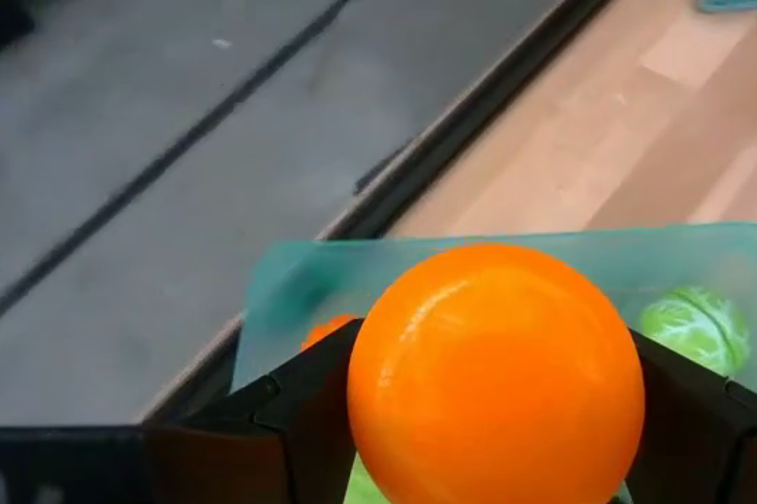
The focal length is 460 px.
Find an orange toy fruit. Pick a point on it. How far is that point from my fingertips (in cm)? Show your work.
Where the fingertips would meet: at (485, 341), depth ≈ 11.0 cm
Orange toy fruit: at (497, 383), depth ≈ 6.5 cm
Forward = object depth - fingertip depth = 6.5 - 11.0 = -4.5 cm
Right of the fingertips ≈ -0.2 cm
Down from the fingertips ≈ -0.2 cm
Straight-line distance = √(forward² + right² + down²) = √((-4.5)² + (-0.2)² + (-0.2)²) = 4.5 cm
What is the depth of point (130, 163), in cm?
156.5
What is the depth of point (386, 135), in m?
1.454
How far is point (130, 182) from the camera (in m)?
1.531
